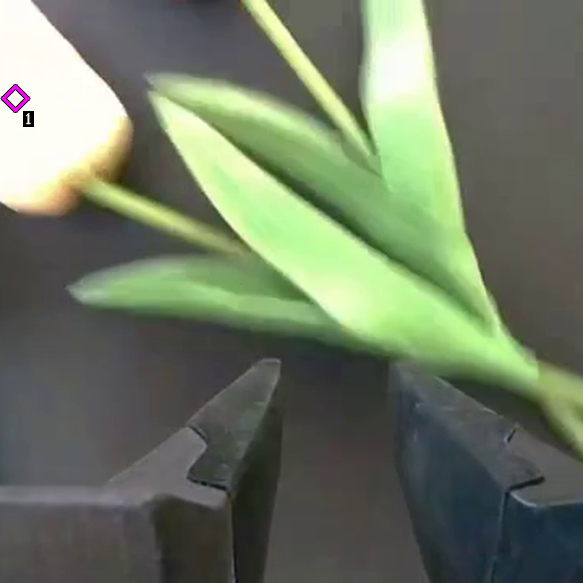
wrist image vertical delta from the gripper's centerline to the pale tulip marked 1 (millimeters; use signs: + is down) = -57
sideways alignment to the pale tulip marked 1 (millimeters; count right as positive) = -76
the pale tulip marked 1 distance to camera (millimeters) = 123
